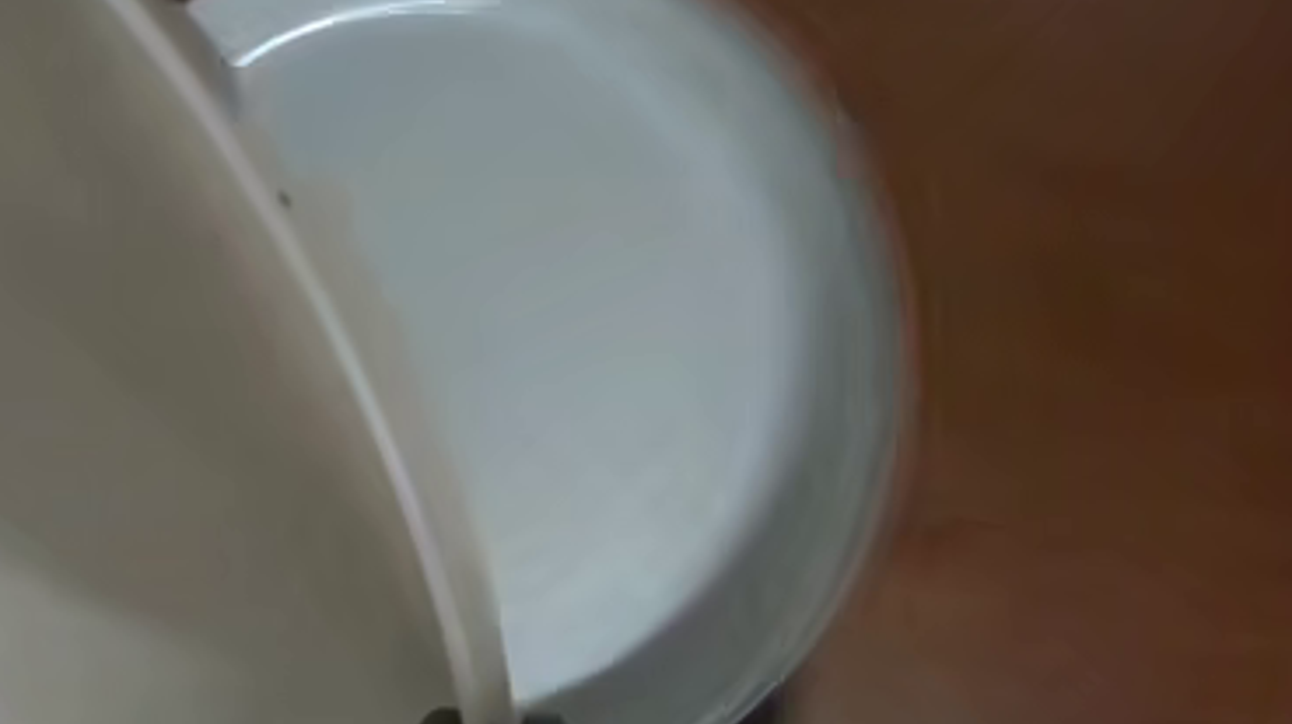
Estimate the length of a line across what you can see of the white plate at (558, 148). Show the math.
Actual size: about 10.9 cm
Opposite edges: (417, 385), (853, 178)
Apparent size = sqrt((853 - 417)^2 + (385 - 178)^2) = 483 px
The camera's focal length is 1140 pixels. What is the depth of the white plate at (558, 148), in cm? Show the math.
Distance from the camera = focal length * actual size / apparent size = 1140 * 10.9 / 483 = 25.7 cm
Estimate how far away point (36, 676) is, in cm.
14.0
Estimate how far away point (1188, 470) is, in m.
0.322
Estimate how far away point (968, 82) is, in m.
0.314
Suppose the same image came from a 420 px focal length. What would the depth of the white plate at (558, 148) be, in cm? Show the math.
Distance from the camera = focal length * actual size / apparent size = 420 * 10.9 / 483 = 9.5 cm
